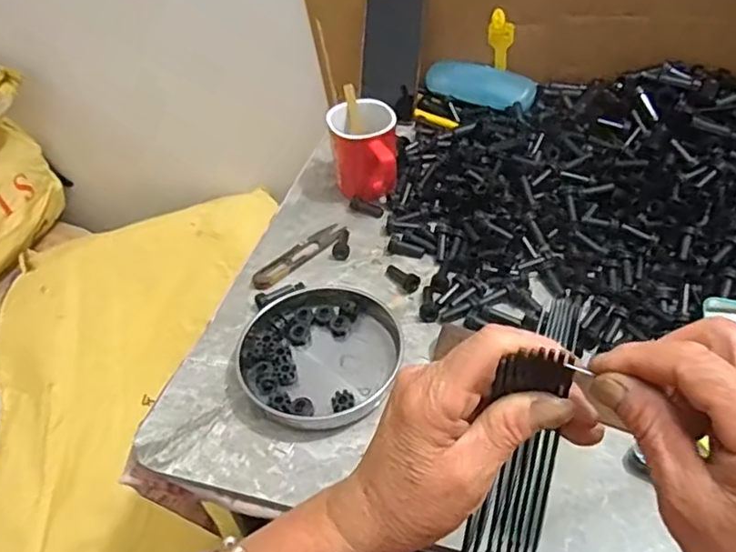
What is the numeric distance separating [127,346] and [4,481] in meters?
0.263

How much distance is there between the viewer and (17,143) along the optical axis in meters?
1.182

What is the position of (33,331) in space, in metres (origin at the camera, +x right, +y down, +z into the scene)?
(-0.548, 0.090, 1.028)

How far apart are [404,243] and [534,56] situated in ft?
1.181

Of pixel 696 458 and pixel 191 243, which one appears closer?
pixel 696 458

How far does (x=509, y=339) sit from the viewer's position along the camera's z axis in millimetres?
267

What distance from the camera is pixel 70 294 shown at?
104.6cm

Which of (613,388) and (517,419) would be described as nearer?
(613,388)

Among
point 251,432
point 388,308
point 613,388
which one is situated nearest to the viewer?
point 613,388

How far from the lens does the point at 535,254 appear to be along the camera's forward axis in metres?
0.612

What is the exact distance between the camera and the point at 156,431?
517 millimetres

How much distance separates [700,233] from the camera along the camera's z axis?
0.595 m

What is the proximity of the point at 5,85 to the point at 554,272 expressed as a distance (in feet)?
3.217

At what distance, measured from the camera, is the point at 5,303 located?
1072 millimetres

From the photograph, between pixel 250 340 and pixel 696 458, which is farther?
pixel 250 340

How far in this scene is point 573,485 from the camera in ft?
1.472

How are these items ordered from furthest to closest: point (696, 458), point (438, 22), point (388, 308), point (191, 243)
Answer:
point (191, 243) > point (438, 22) > point (388, 308) > point (696, 458)

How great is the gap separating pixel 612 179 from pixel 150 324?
754 mm

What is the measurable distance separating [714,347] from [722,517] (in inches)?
2.55

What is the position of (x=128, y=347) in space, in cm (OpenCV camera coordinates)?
(-38.9, 11.7, 101.6)

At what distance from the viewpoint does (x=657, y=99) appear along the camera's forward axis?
2.283ft

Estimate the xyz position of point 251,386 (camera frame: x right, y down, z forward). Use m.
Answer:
(-0.098, 0.094, 0.527)

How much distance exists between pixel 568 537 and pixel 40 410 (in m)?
0.860
